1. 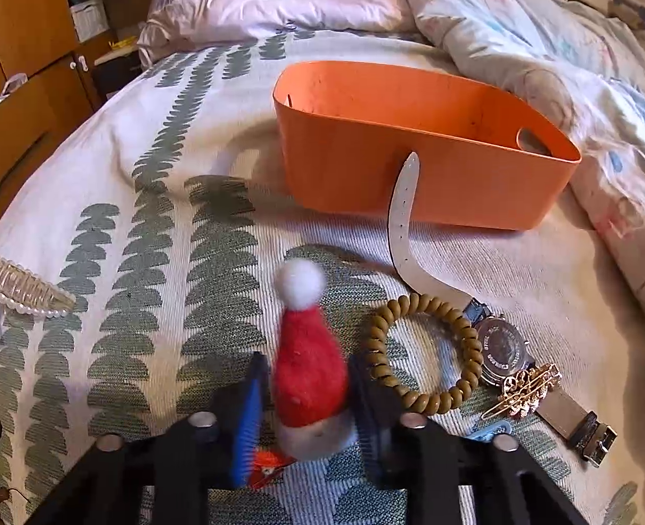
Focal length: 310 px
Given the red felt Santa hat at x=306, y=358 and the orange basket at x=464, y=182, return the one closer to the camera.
Checking the red felt Santa hat at x=306, y=358 against the orange basket at x=464, y=182, the one with less depth is the red felt Santa hat.
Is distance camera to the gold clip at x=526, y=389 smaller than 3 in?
No
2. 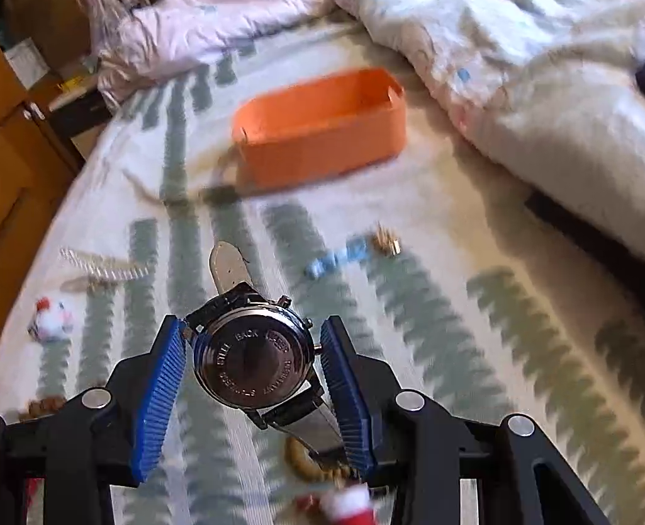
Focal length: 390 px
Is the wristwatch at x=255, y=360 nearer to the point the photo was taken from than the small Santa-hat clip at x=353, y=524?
Yes
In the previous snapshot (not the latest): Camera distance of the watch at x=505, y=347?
Measured from the camera, the watch at x=505, y=347 is 5.2 in away.
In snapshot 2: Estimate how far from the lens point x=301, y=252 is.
Judging by eye, point x=301, y=252 is 14.0 in from the camera.
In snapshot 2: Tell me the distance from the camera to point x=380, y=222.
From where the picture was taken, point x=380, y=222 is about 14.3 in away.
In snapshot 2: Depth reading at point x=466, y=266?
The depth of point x=466, y=266 is 12.0 in.
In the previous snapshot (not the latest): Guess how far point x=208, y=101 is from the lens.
Point x=208, y=101 sits 14.1 in from the camera.
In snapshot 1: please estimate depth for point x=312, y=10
Seen from the camera, point x=312, y=10 lies at a depth of 20.9 in.
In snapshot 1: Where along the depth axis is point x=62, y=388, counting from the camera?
The estimated depth of point x=62, y=388 from the camera is 5.0 in.
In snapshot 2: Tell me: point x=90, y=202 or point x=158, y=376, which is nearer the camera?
Of the two, point x=90, y=202 and point x=158, y=376, the one nearest the camera is point x=158, y=376.
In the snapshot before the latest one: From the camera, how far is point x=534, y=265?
The z-distance from the camera to point x=534, y=265 is 6.7 in.
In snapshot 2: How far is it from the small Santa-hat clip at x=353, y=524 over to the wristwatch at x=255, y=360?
A string stretched from the small Santa-hat clip at x=353, y=524 to the wristwatch at x=255, y=360 would measure 5.7 in.
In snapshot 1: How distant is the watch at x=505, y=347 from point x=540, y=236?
Between point x=540, y=236 and the watch at x=505, y=347, the distance is 4.1 in.
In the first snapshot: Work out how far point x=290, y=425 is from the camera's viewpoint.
Measured from the camera, point x=290, y=425 is 3.6 in away.
